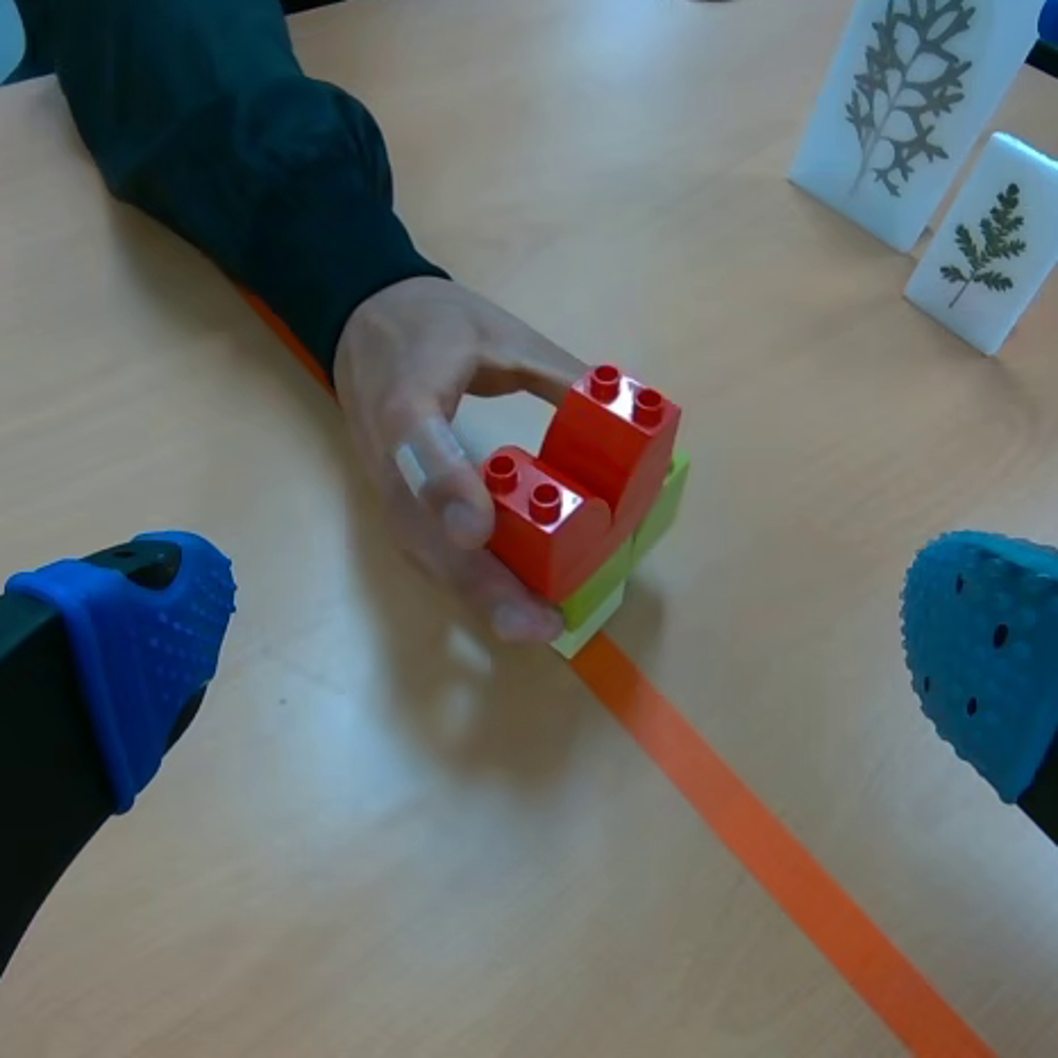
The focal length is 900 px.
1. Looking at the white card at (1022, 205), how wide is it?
Maybe 5.1 cm.
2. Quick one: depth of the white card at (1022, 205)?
The white card at (1022, 205) sits about 38.2 cm away.
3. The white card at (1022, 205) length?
around 8.6 cm
